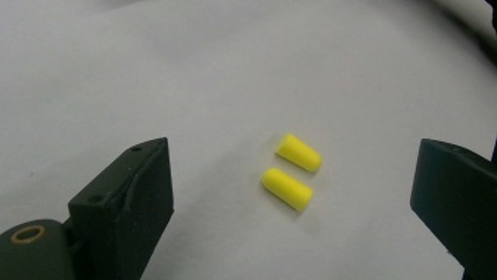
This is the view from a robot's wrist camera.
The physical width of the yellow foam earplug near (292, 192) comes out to 12 millimetres.
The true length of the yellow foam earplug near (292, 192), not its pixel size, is 24 millimetres.
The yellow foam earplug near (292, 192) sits 153 millimetres from the camera.
